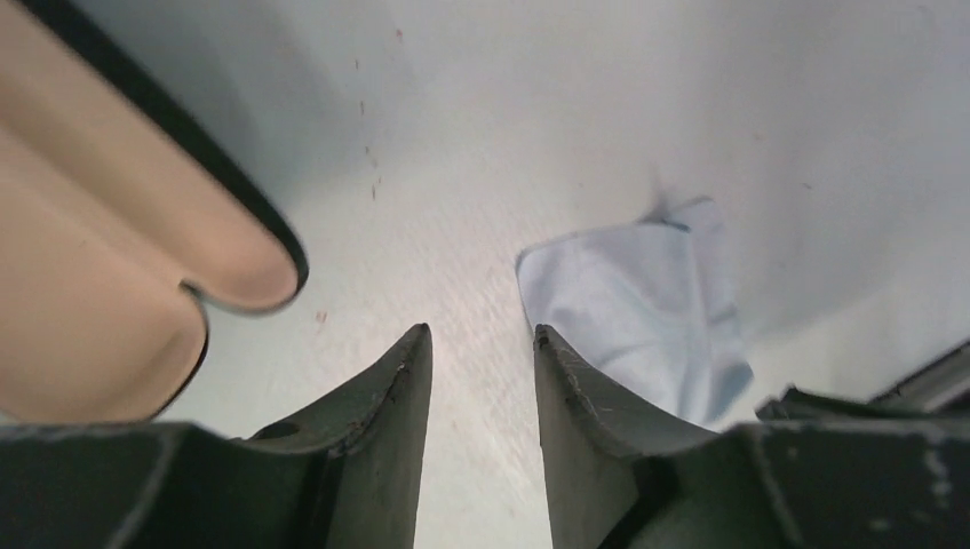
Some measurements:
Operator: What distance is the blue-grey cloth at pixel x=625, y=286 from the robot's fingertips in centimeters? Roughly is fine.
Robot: 12 cm
